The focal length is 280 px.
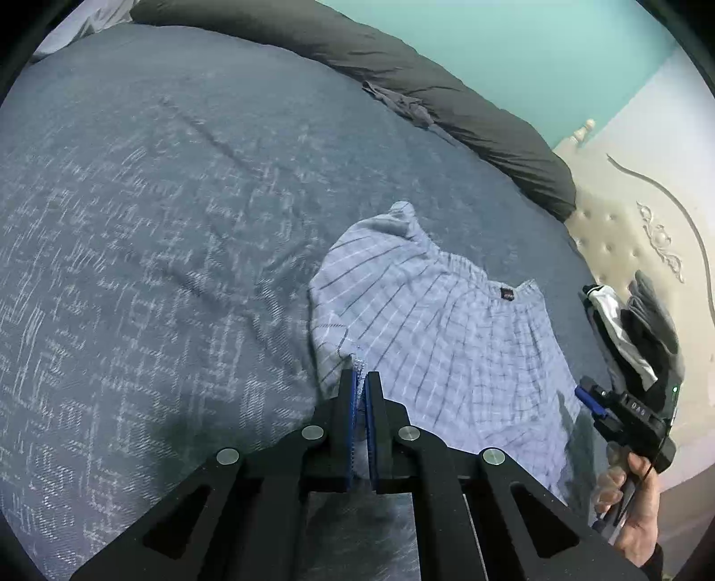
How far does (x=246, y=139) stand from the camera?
0.517 ft

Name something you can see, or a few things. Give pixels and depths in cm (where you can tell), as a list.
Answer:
- bed [134, 224]: 9.0 cm
- dark duvet [447, 98]: 63.9 cm
- headboard [626, 242]

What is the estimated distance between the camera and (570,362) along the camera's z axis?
0.34m

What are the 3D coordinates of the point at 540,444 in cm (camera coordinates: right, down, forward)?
(19.0, 14.4, 21.5)

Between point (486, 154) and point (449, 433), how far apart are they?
917 mm

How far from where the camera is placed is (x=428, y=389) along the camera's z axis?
17.6 centimetres

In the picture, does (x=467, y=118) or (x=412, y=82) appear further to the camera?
(x=467, y=118)

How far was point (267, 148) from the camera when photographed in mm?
167

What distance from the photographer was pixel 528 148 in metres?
0.76

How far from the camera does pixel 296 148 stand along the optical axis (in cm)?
18.7

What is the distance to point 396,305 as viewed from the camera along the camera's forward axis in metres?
0.19

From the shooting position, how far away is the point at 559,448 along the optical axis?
229 millimetres

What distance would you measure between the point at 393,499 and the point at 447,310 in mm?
151

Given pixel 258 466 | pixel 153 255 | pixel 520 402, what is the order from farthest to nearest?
pixel 520 402 → pixel 153 255 → pixel 258 466

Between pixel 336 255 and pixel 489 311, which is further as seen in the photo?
pixel 489 311

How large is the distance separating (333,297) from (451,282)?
12.2cm

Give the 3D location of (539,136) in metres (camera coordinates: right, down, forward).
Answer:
(0.727, -0.682, 0.770)

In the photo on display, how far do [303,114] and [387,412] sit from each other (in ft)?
0.89
